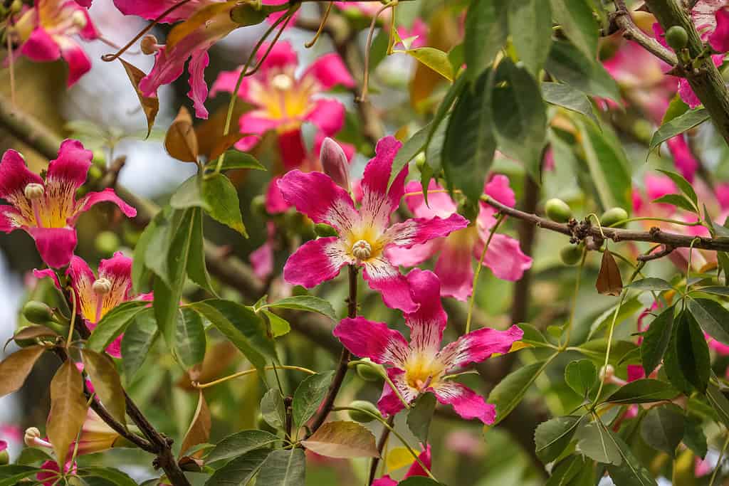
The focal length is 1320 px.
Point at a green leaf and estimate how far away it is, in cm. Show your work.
Position in the image: (470, 139)
Opposite edges: (465, 196), (489, 0)
Size in the image = √((489 − 465)² + (196 − 0)²) = 197 px
True size ≈ 10.6 cm
Distance from the camera = focal length × true size ÷ size in the image = 1320 × 10.6 ÷ 197 = 71.0 cm
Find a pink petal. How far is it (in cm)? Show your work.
Position in the image: (478, 346)
Opposite edges: (441, 359), (522, 331)
Size in the image = √((522 − 441)² + (359 − 331)²) = 86 px
True size ≈ 5.8 cm
Distance from the camera = focal length × true size ÷ size in the image = 1320 × 5.8 ÷ 86 = 89.0 cm
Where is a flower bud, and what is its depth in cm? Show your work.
Position in the image: (334, 162)
Opposite edges: (325, 139), (346, 190)
Size in the image = √((346 − 325)² + (190 − 139)²) = 55 px
True size ≈ 3.8 cm
Distance from the camera = focal length × true size ÷ size in the image = 1320 × 3.8 ÷ 55 = 91.2 cm
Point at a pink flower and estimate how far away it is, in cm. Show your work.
Position in the image: (360, 228)
Opposite edges: (284, 199), (465, 226)
Size in the image = √((465 − 284)² + (226 − 199)²) = 183 px
True size ≈ 12.2 cm
Distance from the camera = focal length × true size ÷ size in the image = 1320 × 12.2 ÷ 183 = 88.0 cm
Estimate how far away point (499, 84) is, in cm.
71.7
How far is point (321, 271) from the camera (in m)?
0.862
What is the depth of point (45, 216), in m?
0.857
